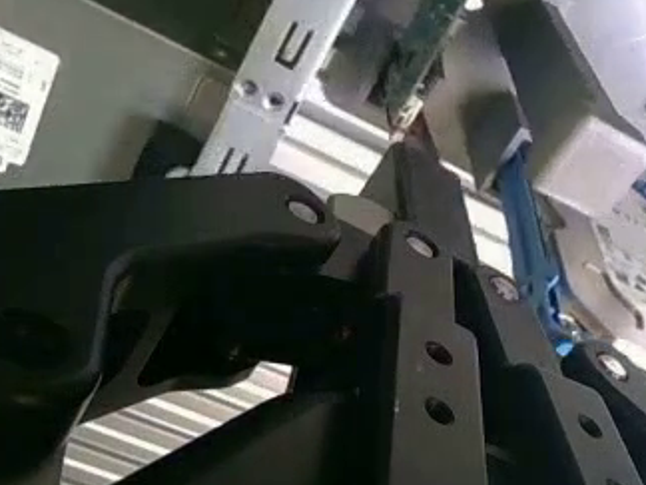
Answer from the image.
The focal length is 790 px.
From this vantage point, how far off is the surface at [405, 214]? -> 0.136 m
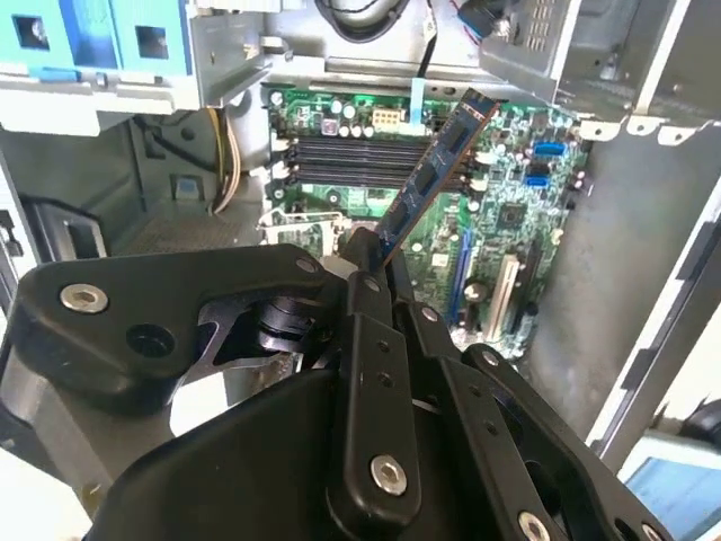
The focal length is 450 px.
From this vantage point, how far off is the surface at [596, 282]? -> 0.328 m
